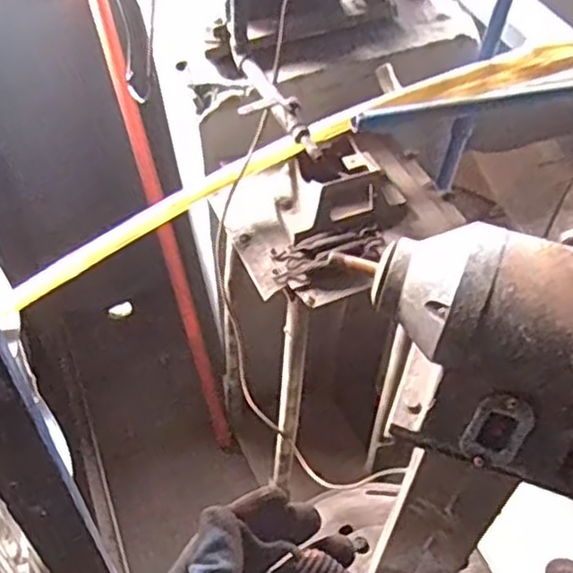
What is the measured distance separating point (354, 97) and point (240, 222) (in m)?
0.286

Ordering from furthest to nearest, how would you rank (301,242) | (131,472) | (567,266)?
1. (131,472)
2. (301,242)
3. (567,266)

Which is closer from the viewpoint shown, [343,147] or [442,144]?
[343,147]

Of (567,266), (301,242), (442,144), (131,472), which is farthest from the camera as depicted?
(131,472)

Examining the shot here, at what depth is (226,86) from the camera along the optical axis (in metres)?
1.142

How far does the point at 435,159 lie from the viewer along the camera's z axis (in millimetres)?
1311

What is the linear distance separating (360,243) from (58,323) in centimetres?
98.3

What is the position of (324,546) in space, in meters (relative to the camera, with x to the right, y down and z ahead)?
(0.020, 0.136, 0.356)

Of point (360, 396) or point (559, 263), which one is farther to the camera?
point (360, 396)

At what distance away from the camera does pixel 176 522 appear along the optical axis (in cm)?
160.0

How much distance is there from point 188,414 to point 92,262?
79.1 centimetres

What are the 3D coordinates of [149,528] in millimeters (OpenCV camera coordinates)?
(-320, 570, 1569)

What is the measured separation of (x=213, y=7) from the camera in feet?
4.332

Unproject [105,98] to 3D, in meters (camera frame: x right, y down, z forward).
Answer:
(-0.406, -0.416, 1.564)

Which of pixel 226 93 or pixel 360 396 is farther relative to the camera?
pixel 360 396

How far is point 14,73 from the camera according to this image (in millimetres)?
1466

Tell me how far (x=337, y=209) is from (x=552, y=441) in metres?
0.502

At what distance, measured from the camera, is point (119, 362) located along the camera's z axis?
1751 mm

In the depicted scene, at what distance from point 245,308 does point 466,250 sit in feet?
2.524

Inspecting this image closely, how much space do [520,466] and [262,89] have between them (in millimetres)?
590

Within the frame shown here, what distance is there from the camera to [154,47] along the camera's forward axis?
1378 millimetres

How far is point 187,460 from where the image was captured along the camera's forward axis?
5.591ft

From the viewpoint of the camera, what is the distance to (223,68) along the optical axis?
3.753ft
